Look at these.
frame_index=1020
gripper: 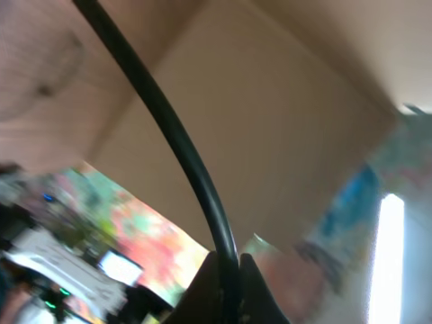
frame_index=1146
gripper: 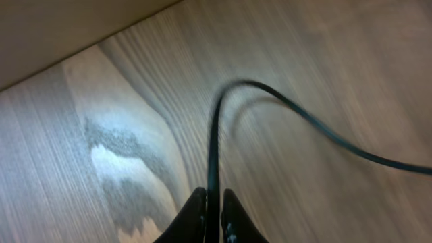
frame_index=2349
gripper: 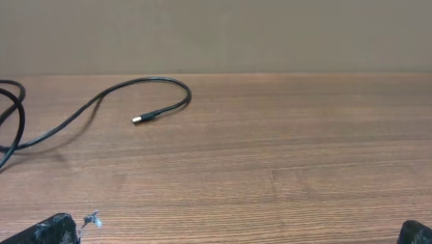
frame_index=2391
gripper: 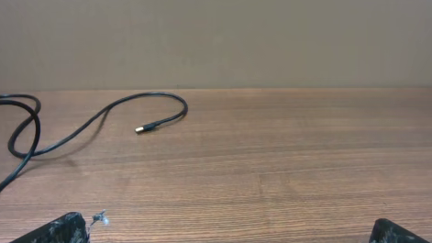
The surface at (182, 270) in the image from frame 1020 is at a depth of 10 ft.
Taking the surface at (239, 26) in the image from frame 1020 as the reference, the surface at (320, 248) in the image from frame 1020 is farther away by 5 ft.
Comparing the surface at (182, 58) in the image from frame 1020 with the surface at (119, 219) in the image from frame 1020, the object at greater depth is the surface at (119, 219) in the image from frame 1020.
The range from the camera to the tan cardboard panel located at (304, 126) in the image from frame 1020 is 3 ft.
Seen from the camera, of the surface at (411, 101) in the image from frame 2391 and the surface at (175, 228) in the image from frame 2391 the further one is the surface at (411, 101) in the image from frame 2391.
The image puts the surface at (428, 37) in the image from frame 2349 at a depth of 2 ft.
